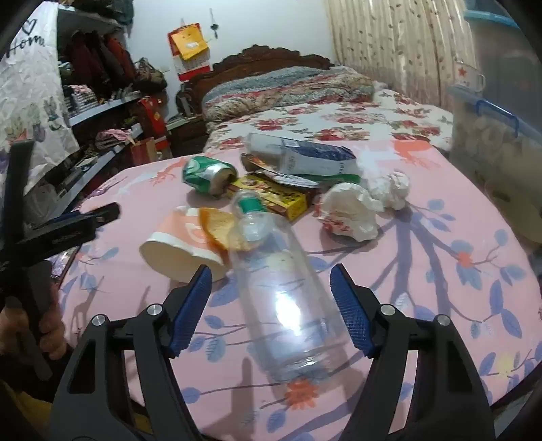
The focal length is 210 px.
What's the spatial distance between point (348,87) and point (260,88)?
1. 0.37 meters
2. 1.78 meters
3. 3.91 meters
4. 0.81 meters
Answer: 4. 0.81 meters
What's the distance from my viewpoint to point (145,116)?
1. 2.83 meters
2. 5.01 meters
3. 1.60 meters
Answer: 3. 1.60 meters
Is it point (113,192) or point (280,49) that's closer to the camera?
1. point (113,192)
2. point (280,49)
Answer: 1. point (113,192)
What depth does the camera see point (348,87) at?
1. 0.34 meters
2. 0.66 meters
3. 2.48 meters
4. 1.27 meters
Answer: 4. 1.27 meters
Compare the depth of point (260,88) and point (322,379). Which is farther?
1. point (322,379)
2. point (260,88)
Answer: 2. point (260,88)
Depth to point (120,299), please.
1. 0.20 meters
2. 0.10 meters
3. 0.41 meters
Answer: 1. 0.20 meters
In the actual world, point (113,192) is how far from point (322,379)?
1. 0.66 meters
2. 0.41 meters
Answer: 1. 0.66 meters
